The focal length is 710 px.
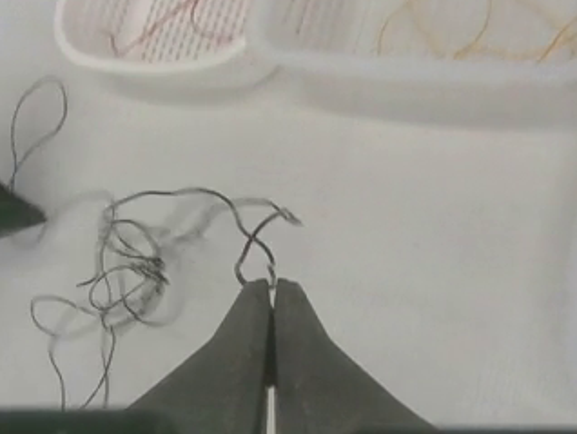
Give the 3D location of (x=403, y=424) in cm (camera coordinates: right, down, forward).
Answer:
(1.2, 2.2, 7.5)

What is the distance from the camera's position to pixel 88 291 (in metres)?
0.657

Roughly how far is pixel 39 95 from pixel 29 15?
0.122 meters

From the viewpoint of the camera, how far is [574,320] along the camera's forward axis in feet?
1.280

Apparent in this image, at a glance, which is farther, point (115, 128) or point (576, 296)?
point (115, 128)

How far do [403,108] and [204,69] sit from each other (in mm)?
171

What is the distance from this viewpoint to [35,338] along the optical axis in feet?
2.164

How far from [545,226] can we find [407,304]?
11.7 centimetres

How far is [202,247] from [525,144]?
0.284 m

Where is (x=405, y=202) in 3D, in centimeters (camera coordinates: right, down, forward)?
(9.4, -1.2, 56.9)

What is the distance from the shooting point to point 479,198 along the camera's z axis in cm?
54.6

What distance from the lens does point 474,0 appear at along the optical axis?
59.5cm

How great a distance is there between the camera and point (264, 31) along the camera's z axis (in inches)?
21.42

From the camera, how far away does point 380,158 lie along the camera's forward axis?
0.590 meters

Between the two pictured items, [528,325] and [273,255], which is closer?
[528,325]

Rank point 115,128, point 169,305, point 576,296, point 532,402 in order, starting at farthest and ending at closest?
point 115,128
point 169,305
point 532,402
point 576,296

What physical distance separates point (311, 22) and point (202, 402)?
54.3 centimetres

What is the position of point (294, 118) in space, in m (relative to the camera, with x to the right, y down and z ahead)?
(0.006, -0.089, 0.636)

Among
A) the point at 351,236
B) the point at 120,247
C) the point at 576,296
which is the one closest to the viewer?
the point at 576,296

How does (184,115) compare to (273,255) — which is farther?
(184,115)

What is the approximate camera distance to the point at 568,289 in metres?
0.397

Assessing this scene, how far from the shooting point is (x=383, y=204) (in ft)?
1.886
